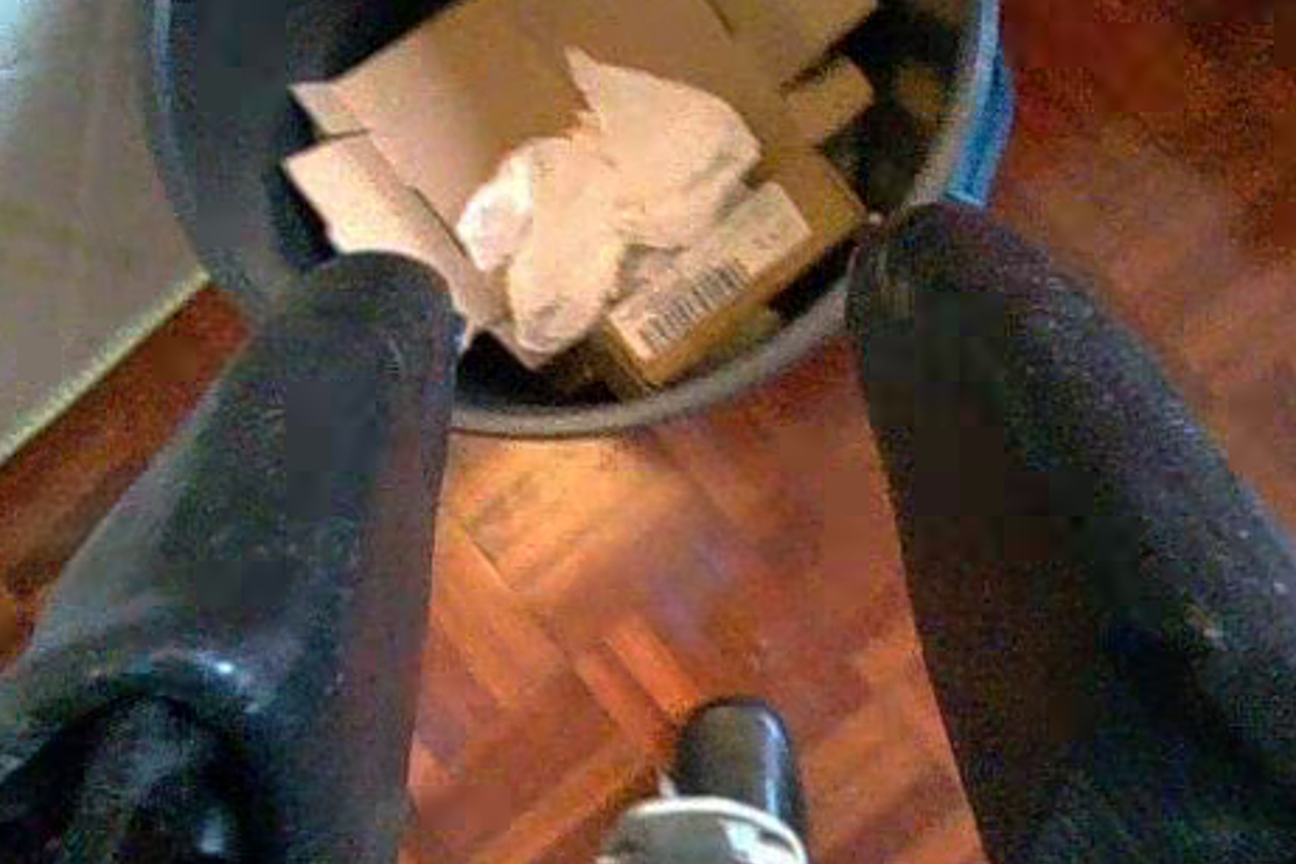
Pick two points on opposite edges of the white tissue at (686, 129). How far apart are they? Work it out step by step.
Physical span ≈ 6.1 cm
Edge pixels: (607, 154), (736, 115)
Span in the image = √((736 − 607)² + (154 − 115)²) = 135 px
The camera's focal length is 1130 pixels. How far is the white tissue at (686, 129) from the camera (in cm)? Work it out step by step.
Distance from the camera = focal length × physical span ÷ span in the image = 1130 × 6.1 ÷ 135 = 51.1 cm
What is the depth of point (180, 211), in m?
0.412
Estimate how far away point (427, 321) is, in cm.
8.8
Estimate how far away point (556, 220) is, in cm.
51.5
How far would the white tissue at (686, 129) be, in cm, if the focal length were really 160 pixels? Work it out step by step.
Distance from the camera = focal length × physical span ÷ span in the image = 160 × 6.1 ÷ 135 = 7.2 cm
